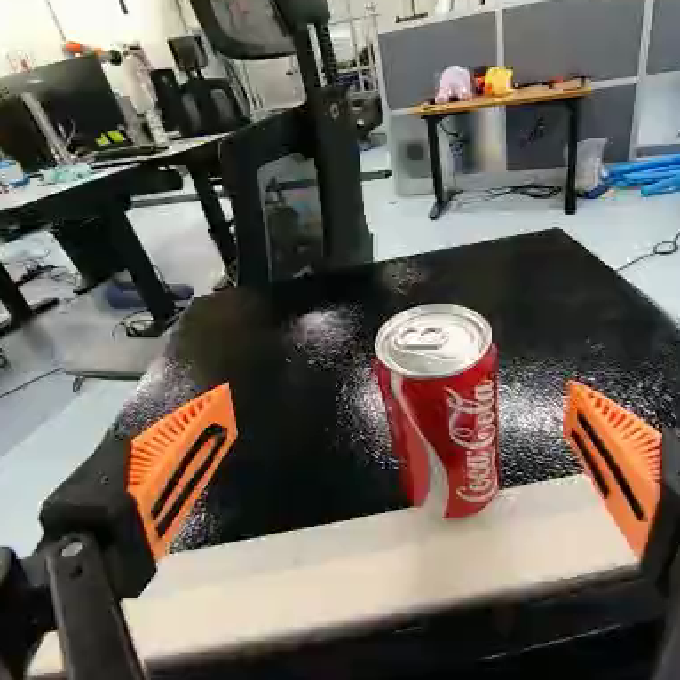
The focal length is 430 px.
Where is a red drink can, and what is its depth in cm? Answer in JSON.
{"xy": [435, 366], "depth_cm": 18.3}
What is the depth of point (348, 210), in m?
0.768
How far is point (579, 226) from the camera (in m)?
2.475
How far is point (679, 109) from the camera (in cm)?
262.7
